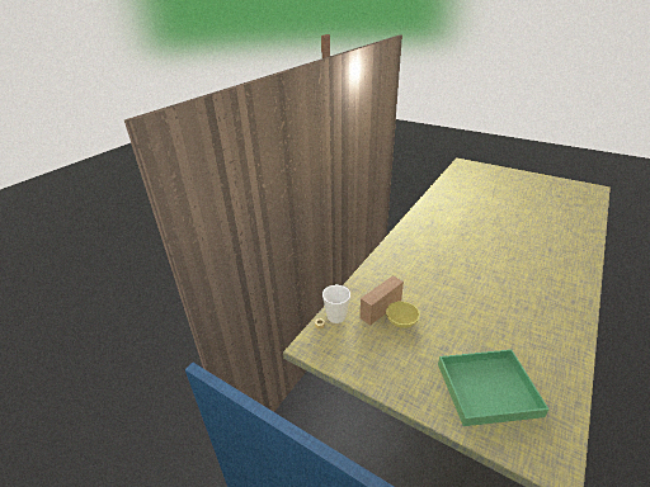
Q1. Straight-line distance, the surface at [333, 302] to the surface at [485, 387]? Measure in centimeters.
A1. 44.4

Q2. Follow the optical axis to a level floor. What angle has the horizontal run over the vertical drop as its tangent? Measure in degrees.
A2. 55

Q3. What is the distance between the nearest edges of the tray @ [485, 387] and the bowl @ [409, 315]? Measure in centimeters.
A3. 11.6

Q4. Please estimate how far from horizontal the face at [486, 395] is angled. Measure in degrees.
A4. 0

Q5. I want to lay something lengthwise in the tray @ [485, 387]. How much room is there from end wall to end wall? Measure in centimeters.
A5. 17.7

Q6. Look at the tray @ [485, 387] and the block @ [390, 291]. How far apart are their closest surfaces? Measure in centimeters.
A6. 20.5

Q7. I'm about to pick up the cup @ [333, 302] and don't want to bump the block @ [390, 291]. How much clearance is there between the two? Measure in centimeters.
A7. 2.9

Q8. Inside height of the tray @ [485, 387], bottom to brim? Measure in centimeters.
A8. 2.8

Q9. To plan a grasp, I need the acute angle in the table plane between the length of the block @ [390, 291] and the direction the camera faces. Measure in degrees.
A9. 48

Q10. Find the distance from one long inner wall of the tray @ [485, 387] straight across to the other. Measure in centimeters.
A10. 15.6

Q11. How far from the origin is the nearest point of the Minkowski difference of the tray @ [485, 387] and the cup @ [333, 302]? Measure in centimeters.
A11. 26.9

